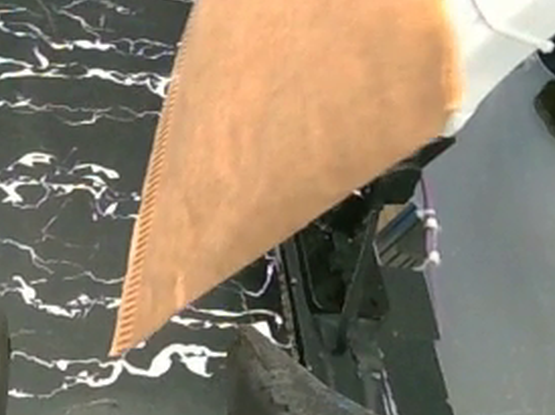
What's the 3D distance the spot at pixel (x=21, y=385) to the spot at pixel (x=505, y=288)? 17.4 inches
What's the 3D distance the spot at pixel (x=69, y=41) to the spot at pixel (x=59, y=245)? 8.3 inches
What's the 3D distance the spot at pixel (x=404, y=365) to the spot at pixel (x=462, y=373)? 2.2 inches
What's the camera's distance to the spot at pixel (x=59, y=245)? 22.0 inches
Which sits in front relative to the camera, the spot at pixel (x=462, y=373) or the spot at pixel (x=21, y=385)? The spot at pixel (x=21, y=385)
